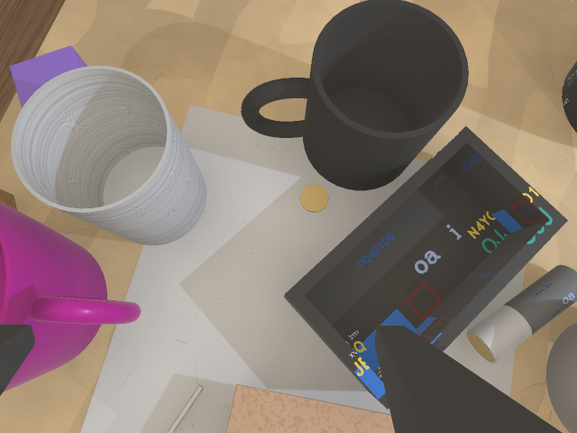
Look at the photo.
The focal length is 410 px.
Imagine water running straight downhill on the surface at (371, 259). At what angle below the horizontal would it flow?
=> 0°
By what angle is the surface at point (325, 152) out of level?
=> 90°
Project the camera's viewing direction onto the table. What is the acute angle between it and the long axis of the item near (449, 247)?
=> 43°
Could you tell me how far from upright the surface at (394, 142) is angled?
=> 1°
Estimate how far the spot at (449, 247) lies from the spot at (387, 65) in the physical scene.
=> 11.7 cm
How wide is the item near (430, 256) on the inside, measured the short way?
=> 5.8 cm
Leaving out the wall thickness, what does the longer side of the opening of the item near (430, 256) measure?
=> 12.2 cm
